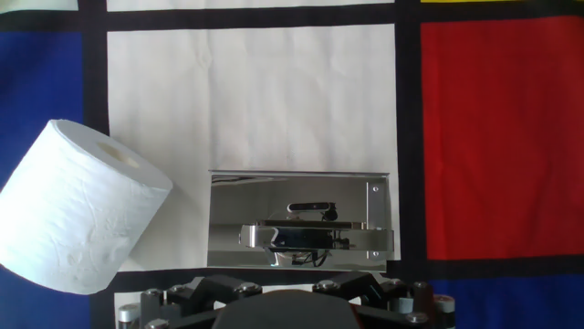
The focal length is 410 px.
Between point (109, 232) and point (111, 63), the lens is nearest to point (109, 232).
